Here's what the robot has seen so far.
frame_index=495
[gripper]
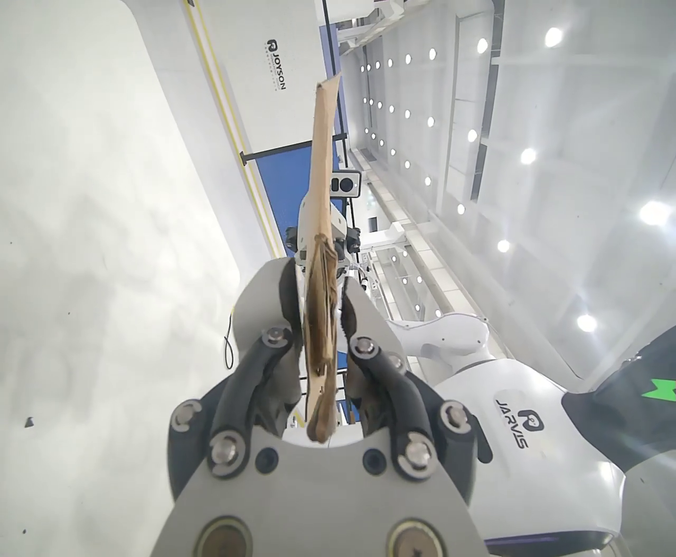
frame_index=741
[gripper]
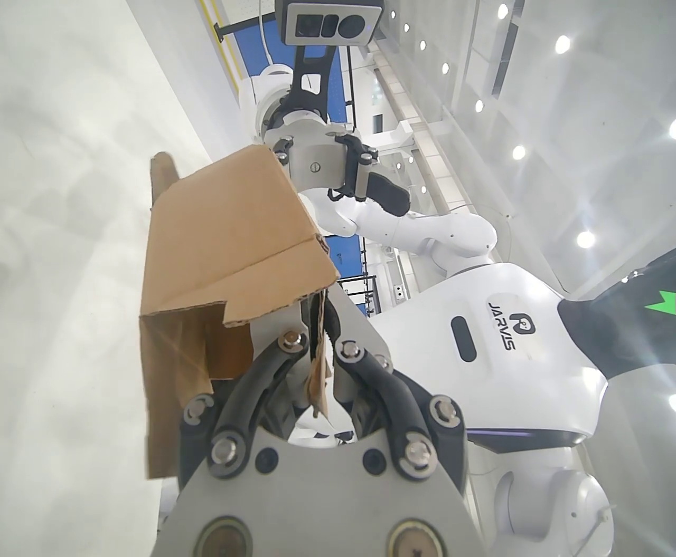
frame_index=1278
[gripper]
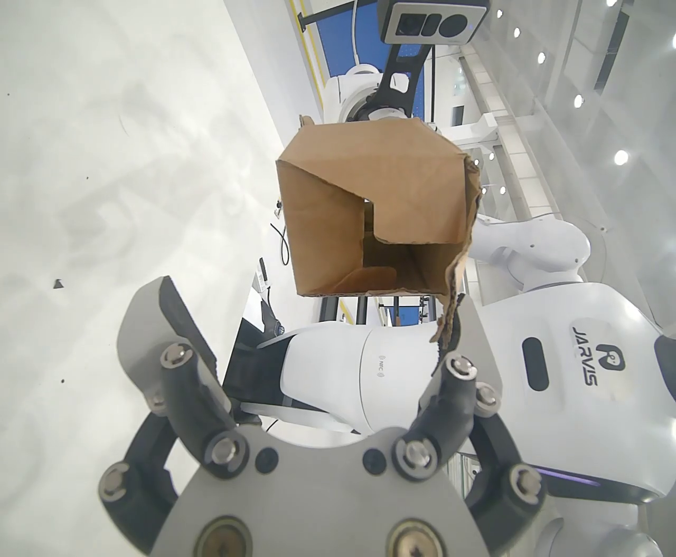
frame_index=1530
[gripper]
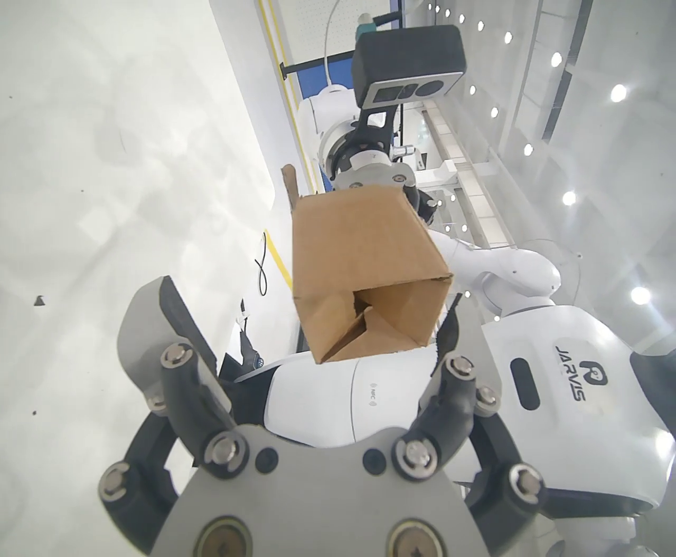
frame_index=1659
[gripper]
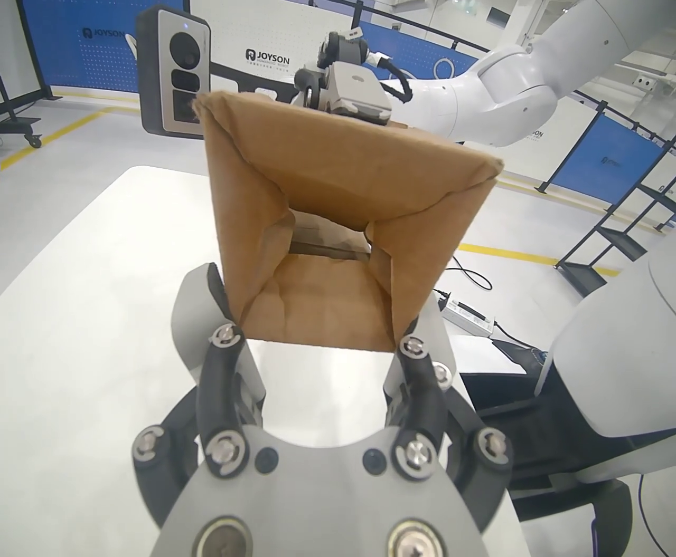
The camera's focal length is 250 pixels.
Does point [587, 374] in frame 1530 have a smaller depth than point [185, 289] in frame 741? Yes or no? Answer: no
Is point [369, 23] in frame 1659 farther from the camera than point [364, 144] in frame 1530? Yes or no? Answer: yes
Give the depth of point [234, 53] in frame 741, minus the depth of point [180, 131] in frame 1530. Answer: 1.94 m
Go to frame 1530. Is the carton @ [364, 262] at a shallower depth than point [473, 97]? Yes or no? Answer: yes
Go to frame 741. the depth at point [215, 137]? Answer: ~1.98 m
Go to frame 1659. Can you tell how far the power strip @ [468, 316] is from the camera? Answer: ~1.21 m
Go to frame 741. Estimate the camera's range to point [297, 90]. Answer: ~0.23 m
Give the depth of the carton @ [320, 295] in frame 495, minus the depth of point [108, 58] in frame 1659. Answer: -2.00 m
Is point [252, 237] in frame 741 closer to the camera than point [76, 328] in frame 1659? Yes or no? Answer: yes
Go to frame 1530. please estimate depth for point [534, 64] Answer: ~3.31 m
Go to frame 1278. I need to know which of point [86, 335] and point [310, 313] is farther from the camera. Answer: point [310, 313]
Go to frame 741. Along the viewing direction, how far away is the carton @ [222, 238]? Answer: ~0.12 m
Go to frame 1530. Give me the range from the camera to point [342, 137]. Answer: ~0.25 m
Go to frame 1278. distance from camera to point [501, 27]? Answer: ~4.44 m
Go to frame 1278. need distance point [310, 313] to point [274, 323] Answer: ~1.32 m
